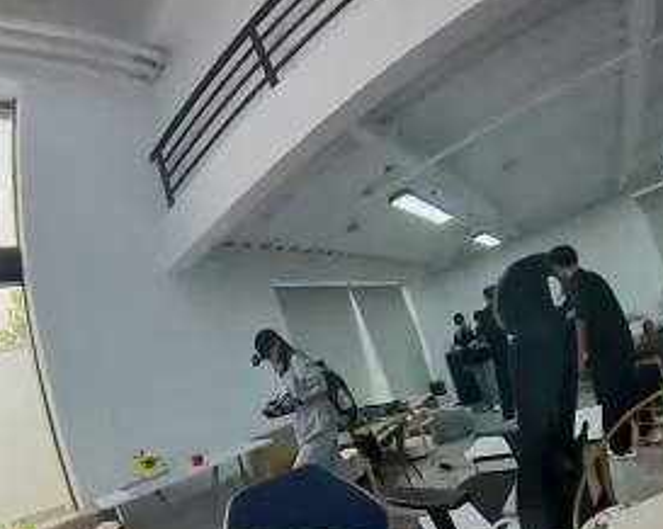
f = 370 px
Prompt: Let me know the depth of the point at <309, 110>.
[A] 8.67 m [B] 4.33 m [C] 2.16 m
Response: [C]

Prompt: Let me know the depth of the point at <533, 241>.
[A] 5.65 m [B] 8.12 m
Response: [A]

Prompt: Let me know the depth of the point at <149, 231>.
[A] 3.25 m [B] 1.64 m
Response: [A]

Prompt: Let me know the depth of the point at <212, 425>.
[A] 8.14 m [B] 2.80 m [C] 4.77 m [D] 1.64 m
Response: [B]

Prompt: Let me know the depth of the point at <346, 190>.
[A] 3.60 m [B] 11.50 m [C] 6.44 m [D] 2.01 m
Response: [A]

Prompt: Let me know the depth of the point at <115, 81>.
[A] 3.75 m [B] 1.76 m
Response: [A]

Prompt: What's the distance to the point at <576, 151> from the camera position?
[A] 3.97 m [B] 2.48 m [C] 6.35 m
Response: [A]

